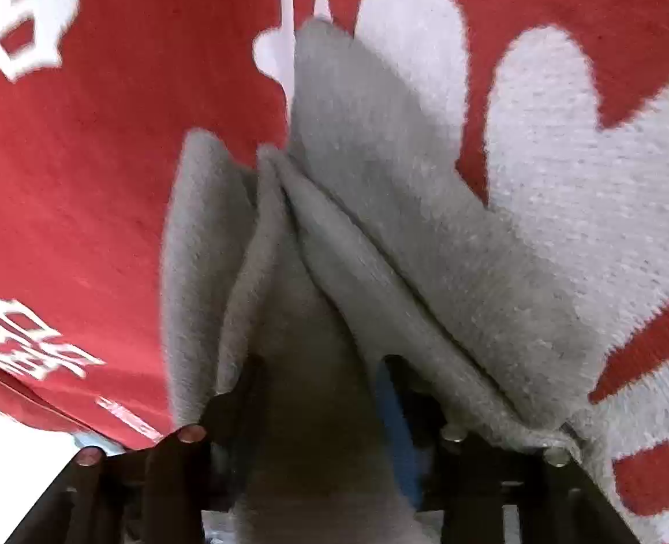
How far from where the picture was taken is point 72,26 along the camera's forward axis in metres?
0.142

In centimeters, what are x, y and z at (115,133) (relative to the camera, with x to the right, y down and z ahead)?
(-16.1, -10.4, 21.6)

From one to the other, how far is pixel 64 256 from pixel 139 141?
14.9cm

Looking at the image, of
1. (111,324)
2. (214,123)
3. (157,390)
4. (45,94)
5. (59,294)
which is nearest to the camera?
(45,94)

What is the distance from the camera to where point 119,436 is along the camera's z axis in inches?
26.91

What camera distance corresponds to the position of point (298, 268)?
13.3cm

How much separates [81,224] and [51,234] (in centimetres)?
3.6

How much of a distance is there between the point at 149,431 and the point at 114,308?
0.496 metres

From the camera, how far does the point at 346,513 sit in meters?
0.091

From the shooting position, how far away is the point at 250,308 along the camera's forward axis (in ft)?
0.395

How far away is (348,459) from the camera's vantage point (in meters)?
0.101

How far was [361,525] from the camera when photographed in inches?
3.49

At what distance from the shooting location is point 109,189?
0.812ft

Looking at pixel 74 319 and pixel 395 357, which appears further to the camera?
pixel 74 319

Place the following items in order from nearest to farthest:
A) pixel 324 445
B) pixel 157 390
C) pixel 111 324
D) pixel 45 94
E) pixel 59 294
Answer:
pixel 324 445
pixel 45 94
pixel 59 294
pixel 111 324
pixel 157 390

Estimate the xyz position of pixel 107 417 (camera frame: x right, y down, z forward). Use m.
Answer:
(-0.475, 0.305, 0.599)

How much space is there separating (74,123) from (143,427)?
70.4 centimetres

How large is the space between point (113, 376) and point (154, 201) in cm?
36.2

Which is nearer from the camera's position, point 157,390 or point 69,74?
point 69,74

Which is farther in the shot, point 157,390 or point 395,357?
point 157,390

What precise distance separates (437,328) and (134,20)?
24.8cm

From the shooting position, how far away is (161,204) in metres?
0.283

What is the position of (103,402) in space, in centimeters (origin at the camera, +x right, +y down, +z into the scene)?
(-43.7, 24.7, 54.4)
